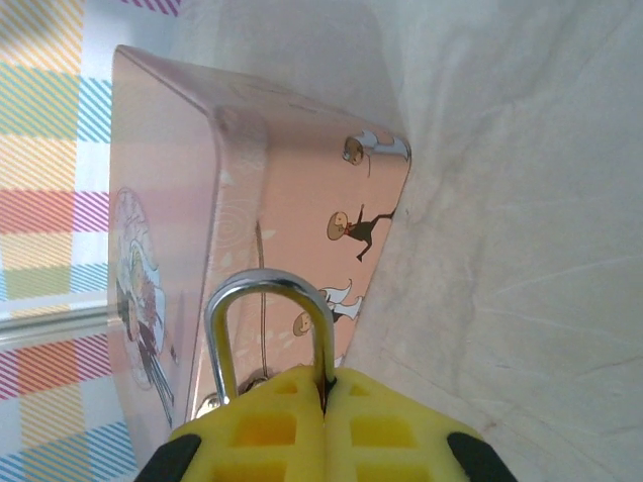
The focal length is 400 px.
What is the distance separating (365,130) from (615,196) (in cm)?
8.7

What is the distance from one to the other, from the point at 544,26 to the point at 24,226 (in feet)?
2.108

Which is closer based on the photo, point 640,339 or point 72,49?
point 640,339

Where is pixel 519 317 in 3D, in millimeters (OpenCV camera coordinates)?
(68, 26, 137)

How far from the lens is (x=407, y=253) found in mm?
174

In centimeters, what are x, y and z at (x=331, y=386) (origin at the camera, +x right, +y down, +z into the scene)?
(0.2, 3.0, 8.1)

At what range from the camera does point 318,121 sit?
14.9 cm

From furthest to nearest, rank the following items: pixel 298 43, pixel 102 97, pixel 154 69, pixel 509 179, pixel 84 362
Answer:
1. pixel 84 362
2. pixel 102 97
3. pixel 298 43
4. pixel 154 69
5. pixel 509 179

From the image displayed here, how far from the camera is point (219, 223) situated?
5.00 inches

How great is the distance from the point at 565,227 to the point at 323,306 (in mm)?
88

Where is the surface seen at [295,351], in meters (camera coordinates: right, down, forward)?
(-0.012, 0.051, 0.183)

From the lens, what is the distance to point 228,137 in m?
0.119

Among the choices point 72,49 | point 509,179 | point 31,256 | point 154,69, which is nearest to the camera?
point 509,179

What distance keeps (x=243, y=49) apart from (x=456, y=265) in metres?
0.224

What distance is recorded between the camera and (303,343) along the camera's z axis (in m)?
0.184

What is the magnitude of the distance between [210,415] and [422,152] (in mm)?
132

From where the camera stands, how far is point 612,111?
0.112 metres

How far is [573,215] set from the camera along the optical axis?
0.121 metres

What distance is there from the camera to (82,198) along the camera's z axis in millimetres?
545

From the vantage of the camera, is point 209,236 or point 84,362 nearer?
point 209,236

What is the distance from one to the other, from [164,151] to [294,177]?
0.064 metres

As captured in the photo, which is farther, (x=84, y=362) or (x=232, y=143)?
(x=84, y=362)

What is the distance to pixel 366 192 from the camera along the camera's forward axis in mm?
160
